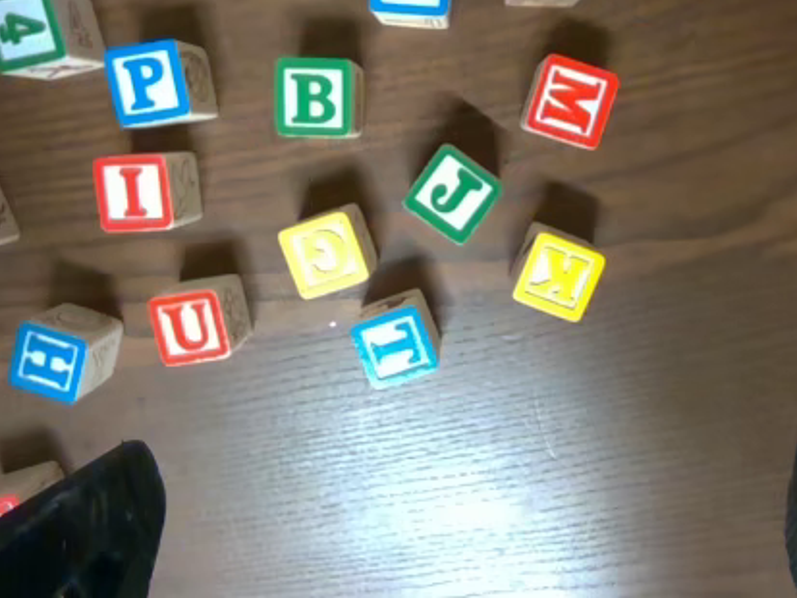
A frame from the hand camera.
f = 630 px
Query: Which way, right or left in the camera view, would the yellow block at pixel <564, 267> need to slide to close the horizontal gap with the blue-framed block at pixel <49, 350>?
Result: left
Query: Would pushing the blue-framed block at pixel <49, 350> toward the yellow block at pixel <564, 267> send it rightward in this image?
Result: yes
